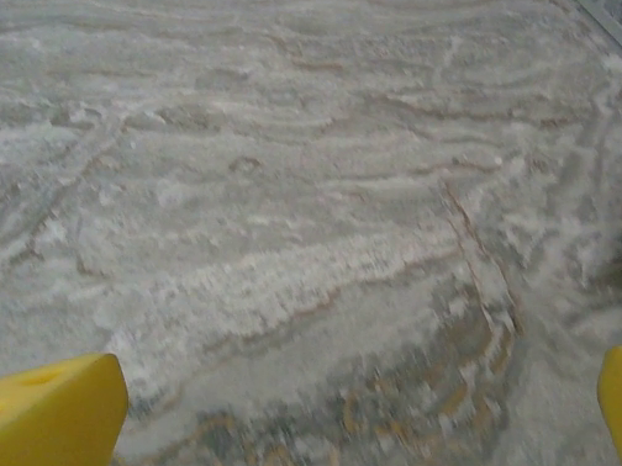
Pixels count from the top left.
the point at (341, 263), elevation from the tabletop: 0 mm
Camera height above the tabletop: 164 mm
